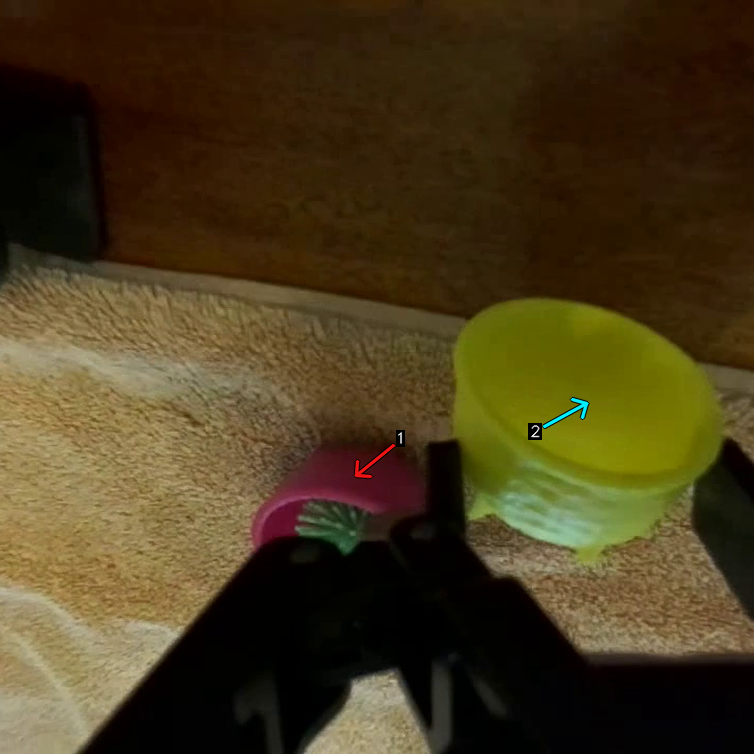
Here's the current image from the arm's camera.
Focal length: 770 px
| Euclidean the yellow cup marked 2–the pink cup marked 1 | 10.5 centimetres |
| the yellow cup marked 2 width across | 5.0 centimetres |
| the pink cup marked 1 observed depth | 23.8 centimetres |
